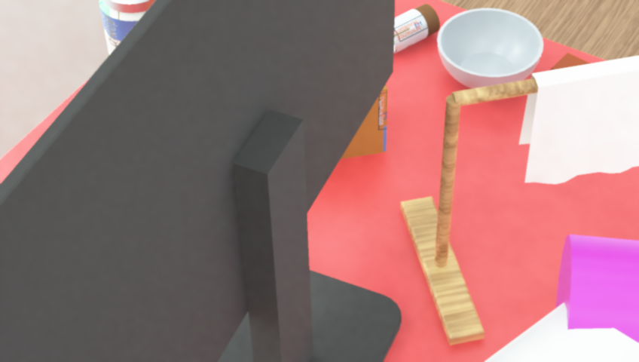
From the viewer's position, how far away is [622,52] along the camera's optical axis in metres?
2.37

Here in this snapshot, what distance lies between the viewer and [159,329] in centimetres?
77.7

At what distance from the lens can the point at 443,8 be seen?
1.35 metres

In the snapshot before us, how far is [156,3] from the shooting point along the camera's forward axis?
657 mm

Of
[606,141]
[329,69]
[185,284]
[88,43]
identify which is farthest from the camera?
[88,43]

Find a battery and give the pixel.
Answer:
[415,26]

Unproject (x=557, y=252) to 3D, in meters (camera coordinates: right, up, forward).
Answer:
(0.213, -0.064, 1.112)

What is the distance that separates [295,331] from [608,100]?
0.30m

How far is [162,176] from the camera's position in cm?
71.4

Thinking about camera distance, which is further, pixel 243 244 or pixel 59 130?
pixel 243 244

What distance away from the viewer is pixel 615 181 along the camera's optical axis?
117.0 cm

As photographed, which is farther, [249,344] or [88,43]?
[88,43]

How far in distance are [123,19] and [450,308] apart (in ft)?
1.35

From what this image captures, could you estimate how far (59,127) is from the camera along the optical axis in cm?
59.4

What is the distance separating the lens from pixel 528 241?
3.678ft

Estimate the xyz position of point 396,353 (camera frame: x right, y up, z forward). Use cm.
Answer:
(6.5, -14.5, 104.0)

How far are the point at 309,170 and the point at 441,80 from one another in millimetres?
349

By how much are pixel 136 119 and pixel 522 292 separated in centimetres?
51.8
